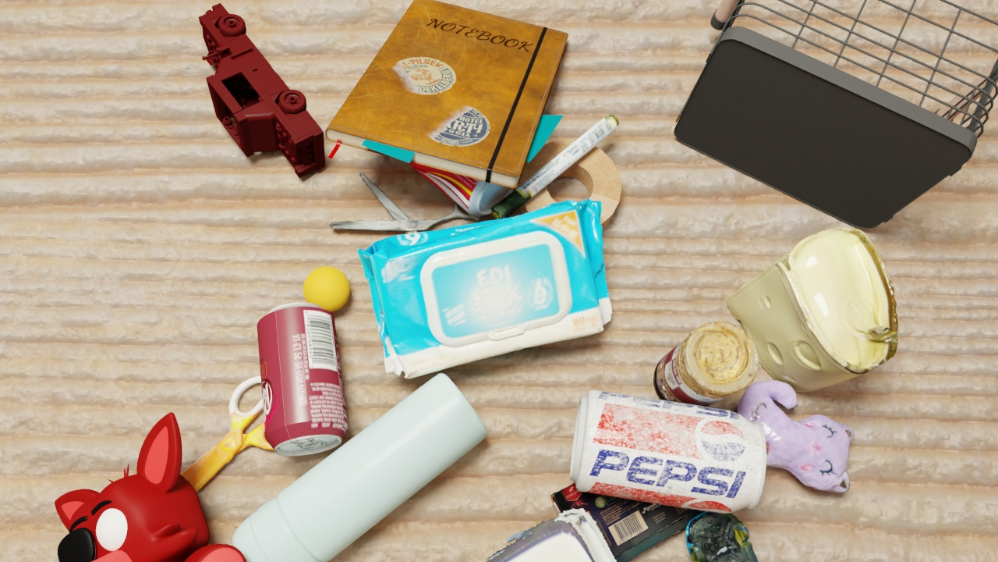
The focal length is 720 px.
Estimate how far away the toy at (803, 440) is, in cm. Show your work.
Endpoints: (738, 404), (849, 482)
Actual span: about 11.3 cm
Span in pixels = sqrt((849 - 738)^2 + (482 - 404)^2) = 136 px
Depth = focal length * actual span / span in pixels = 720 * 11.3 / 136 = 59.8 cm
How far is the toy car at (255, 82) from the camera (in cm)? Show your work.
Endpoints: (200, 16), (317, 172)
Actual span: about 18.0 cm
Span in pixels = sqrt((317 - 200)^2 + (172 - 16)^2) = 195 px
Depth = focal length * actual span / span in pixels = 720 * 18.0 / 195 = 66.5 cm
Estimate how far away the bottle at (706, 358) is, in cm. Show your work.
Endpoints: (657, 364), (759, 364)
Actual span: about 8.2 cm
Span in pixels = 759 - 657 = 102 px
Depth = focal length * actual span / span in pixels = 720 * 8.2 / 102 = 57.9 cm
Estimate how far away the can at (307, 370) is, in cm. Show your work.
Endpoints: (296, 303), (306, 455)
Actual span: about 12.4 cm
Span in pixels = sqrt((306 - 296)^2 + (455 - 303)^2) = 152 px
Depth = focal length * actual span / span in pixels = 720 * 12.4 / 152 = 58.7 cm
